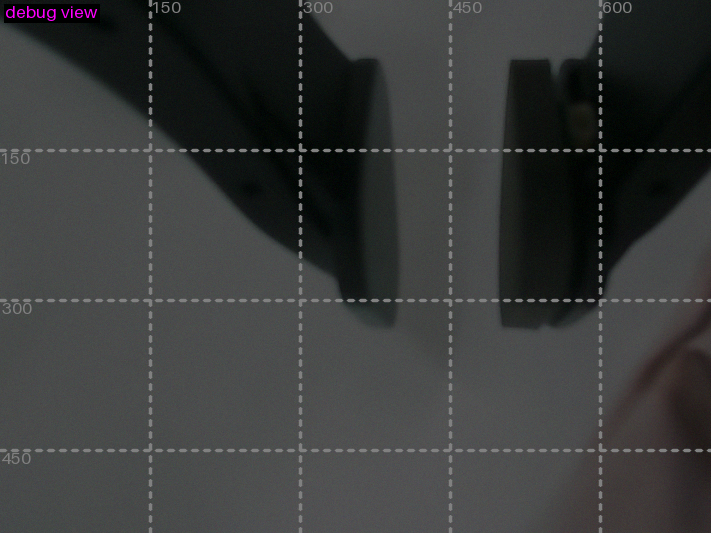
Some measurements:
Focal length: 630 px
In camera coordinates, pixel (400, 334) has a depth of 16 cm.
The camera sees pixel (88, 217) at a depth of 14 cm.
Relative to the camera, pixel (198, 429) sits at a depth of 15 cm.
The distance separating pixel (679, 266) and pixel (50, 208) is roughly 16 cm.
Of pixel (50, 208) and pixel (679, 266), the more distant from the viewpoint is pixel (679, 266).
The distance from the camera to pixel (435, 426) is 16 cm.
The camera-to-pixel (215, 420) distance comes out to 15 cm.
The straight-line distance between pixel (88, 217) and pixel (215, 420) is 5 cm.
